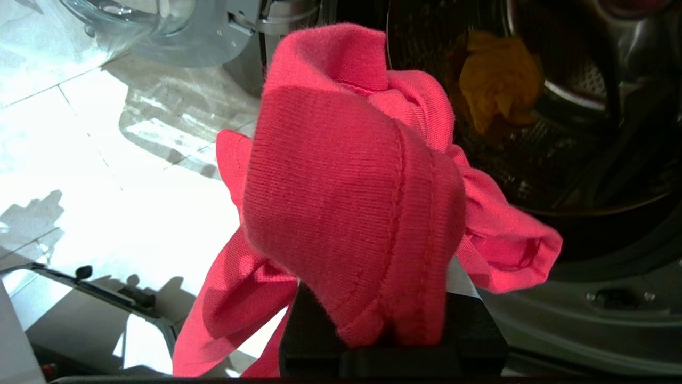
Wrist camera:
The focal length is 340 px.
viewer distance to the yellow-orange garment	70.8 cm
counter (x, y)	not visible
